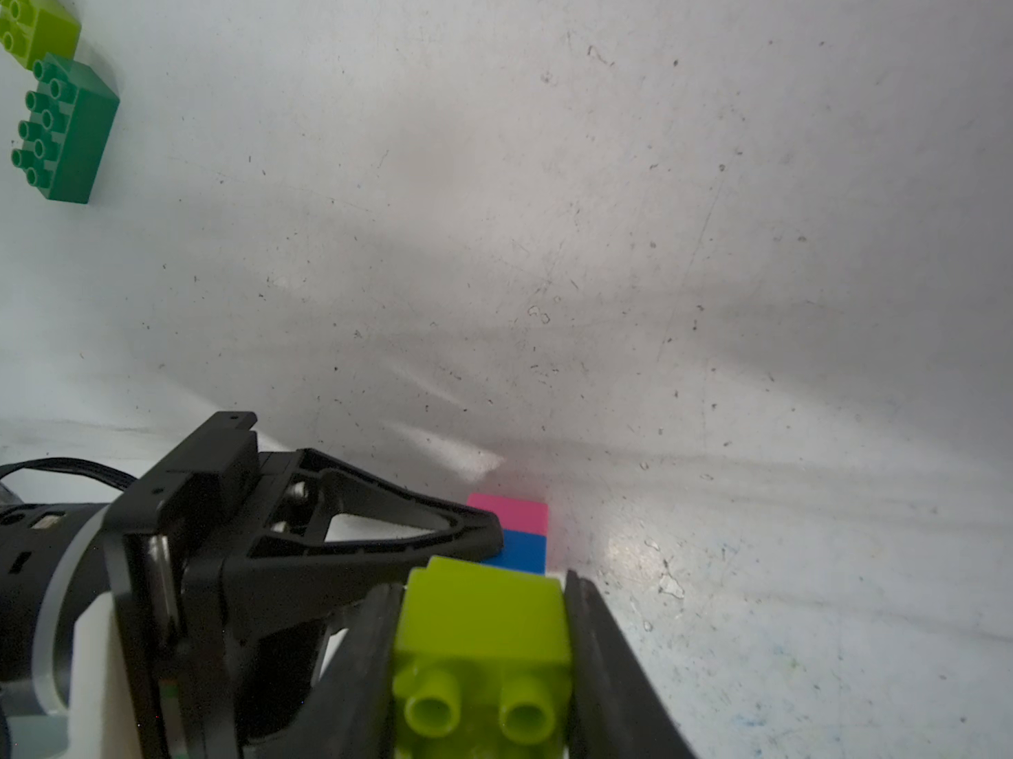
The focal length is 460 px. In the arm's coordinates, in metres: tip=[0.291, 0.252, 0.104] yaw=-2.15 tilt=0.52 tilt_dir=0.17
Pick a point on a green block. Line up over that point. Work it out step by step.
Green block: pixel (481, 654)
Going straight down, the gripper lands at: (481, 611)
Error right in the picture ≈ 0.008 m
Error up in the picture ≈ 0.009 m, ignoring height (the point only appears below the landing spot because of the viewpoint)
Picture right, in the arm's axes = (cos(yaw), sin(yaw)) = (cos(-2.15), sin(-2.15)) = (-0.547, -0.837)
Picture up, in the arm's axes = (-sin(yaw), cos(yaw)) = (0.837, -0.547)
Move = error right × picture right + error up × picture up = 0.008 × (-0.547, -0.837) + 0.009 × (0.837, -0.547) = (0.003, -0.012) m
Goal = tip + move = (0.291, 0.252) + (0.003, -0.012) = (0.294, 0.240) m
Length of the move = √(0.003² + (-0.012)²) = 0.012 m
Lined up to begin with (within 0.02 m)? 0.012 < 0.02, so yes
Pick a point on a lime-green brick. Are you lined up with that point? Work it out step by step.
Lime-green brick: pixel (31, 27)
Going straight down, the gripper lands at: (481, 611)
Error right in the picture ≈ -0.278 m
Error up in the picture ≈ 0.192 m
Picture right, in the arm's axes = (cos(yaw), sin(yaw)) = (cos(-2.15), sin(-2.15)) = (-0.547, -0.837)
Picture up, in the arm's axes = (-sin(yaw), cos(yaw)) = (0.837, -0.547)
Move = error right × picture right + error up × picture up = -0.278 × (-0.547, -0.837) + 0.192 × (0.837, -0.547) = (0.313, 0.128) m
Goal = tip + move = (0.291, 0.252) + (0.313, 0.128) = (0.604, 0.380) m
Length of the move = √(0.313² + 0.128²) = 0.338 m
Lined up (within 0.02 m)? 0.338 ≥ 0.02, so no
